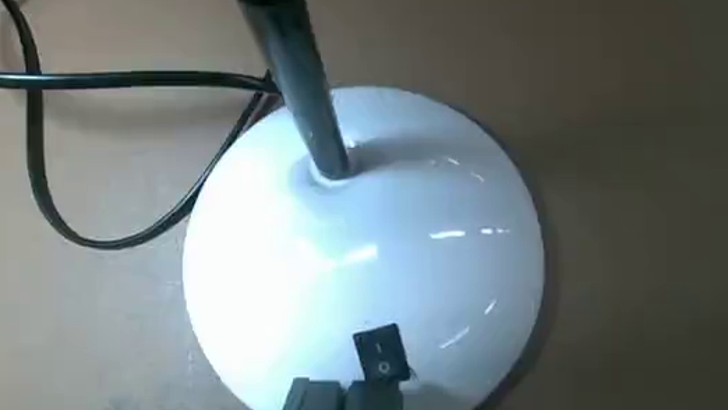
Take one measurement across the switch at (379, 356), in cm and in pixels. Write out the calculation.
Real size: about 1.5 cm
Opposite edges: (360, 362), (403, 350)
Size in pixels = sqrt((403 - 360)^2 + (362 - 350)^2) = 45 px
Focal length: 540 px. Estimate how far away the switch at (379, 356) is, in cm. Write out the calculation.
Depth = focal length * real size / size in pixels = 540 * 1.5 / 45 = 18.0 cm
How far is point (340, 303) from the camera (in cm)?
19.8
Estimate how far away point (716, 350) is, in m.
0.205
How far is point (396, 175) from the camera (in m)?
0.203
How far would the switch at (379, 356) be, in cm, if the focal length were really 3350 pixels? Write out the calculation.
Depth = focal length * real size / size in pixels = 3350 * 1.5 / 45 = 111.7 cm
